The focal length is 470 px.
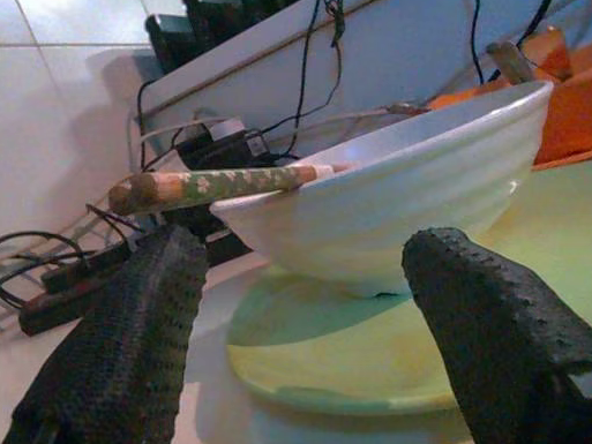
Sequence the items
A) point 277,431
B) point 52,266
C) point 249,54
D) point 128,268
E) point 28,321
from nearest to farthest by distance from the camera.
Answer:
point 128,268 < point 277,431 < point 28,321 < point 52,266 < point 249,54

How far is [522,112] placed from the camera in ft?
0.603

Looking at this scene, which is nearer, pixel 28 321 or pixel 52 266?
pixel 28 321

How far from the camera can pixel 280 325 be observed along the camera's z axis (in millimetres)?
233

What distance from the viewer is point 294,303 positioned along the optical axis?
0.824 feet

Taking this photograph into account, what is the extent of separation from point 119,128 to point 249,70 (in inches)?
8.94

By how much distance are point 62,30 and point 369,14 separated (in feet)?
1.480

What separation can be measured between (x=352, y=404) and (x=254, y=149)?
1.715ft

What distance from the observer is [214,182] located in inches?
5.46

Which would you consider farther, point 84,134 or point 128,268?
point 84,134

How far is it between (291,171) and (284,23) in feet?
1.613

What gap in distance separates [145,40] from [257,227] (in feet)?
2.442

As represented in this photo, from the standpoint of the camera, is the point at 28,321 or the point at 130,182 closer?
the point at 130,182

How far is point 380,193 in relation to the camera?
0.176 meters

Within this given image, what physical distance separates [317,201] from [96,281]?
1.160ft

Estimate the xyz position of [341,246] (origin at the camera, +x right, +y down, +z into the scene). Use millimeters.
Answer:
(18, 10, 192)

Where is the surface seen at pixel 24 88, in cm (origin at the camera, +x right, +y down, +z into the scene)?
(-36.1, -17.8, 60.3)

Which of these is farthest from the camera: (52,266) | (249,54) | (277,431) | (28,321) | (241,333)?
(249,54)

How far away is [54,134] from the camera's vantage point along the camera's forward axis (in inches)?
24.53

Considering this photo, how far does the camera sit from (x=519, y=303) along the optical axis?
6.9 cm

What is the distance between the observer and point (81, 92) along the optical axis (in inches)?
26.60

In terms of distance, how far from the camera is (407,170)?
0.569 feet

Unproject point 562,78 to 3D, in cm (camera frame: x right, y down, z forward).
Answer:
(17.0, -9.1, 30.5)
